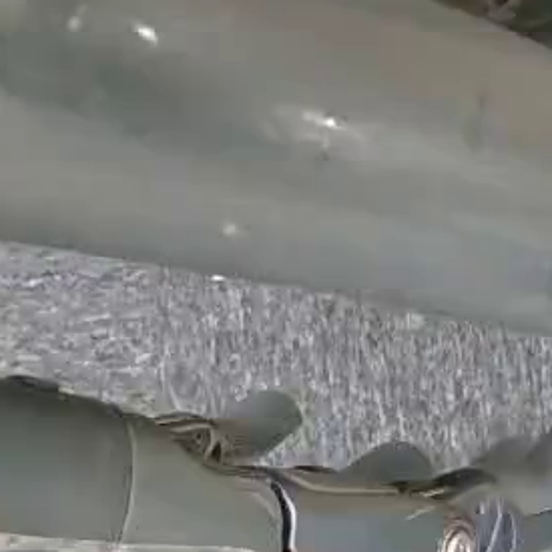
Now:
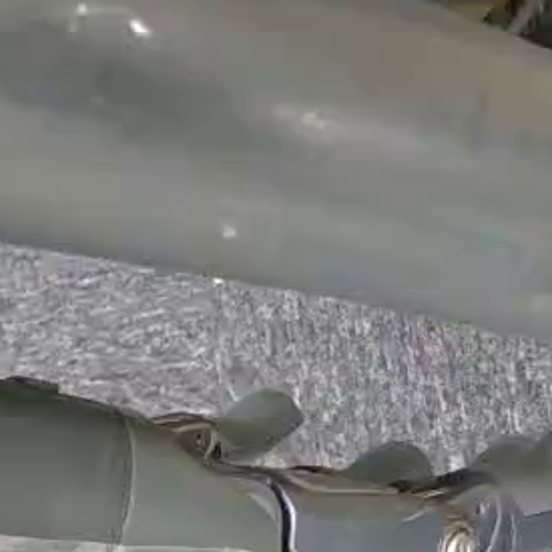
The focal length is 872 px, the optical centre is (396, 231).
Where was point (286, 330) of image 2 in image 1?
[230, 339]
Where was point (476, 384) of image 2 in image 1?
[415, 400]
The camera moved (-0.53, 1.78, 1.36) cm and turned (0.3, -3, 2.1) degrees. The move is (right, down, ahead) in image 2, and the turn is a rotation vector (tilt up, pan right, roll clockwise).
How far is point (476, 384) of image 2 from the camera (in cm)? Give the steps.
In image 1: (415, 400)
Lens distortion: small
With the camera's turn undone = (415, 400) rotated by (-0.3, 3, -2.1) degrees = (467, 404)
Parallax in y = 404 - 384 = 20 px
Pixels from centre = 404 - 231 = 173 px
Depth = (focal length * move down - pixels from centre * move ahead) / parallax = (872 * 1.78 - 173 * 1.36) / 20 = (1552.16 - 235.28) / 20 = 1316.88 / 20 = 65.8 cm
